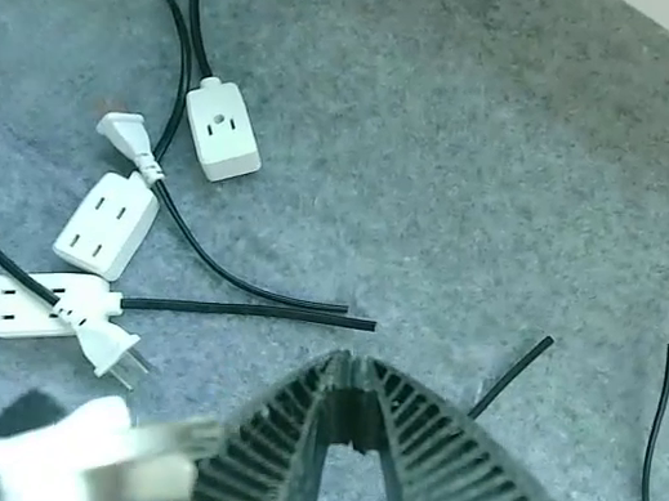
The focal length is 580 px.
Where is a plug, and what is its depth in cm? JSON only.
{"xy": [217, 108], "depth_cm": 32.4}
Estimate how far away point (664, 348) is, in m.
0.317
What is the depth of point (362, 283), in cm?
32.0
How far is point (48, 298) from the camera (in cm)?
29.0
